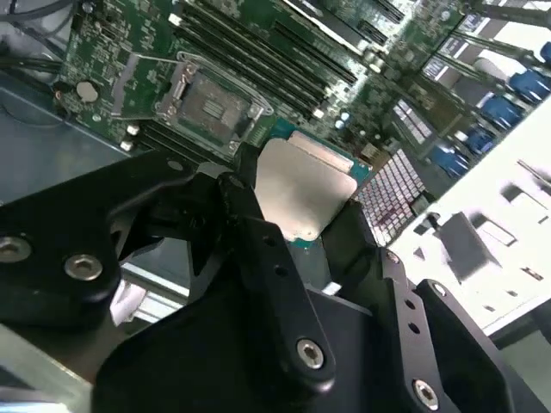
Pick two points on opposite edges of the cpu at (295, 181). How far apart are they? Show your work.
Actual size ≈ 4.3 cm
Endpoints: (260, 152), (336, 214)
Apparent size = √((336 − 260)² + (214 − 152)²) = 98 px
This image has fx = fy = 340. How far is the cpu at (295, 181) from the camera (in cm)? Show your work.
Depth = focal length × actual size ÷ apparent size = 340 × 4.3 ÷ 98 = 14.9 cm
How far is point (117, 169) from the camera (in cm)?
9.0
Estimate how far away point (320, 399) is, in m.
0.06
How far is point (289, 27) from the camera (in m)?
0.30
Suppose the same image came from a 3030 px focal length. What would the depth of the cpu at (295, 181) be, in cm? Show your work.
Depth = focal length × actual size ÷ apparent size = 3030 × 4.3 ÷ 98 = 132.9 cm
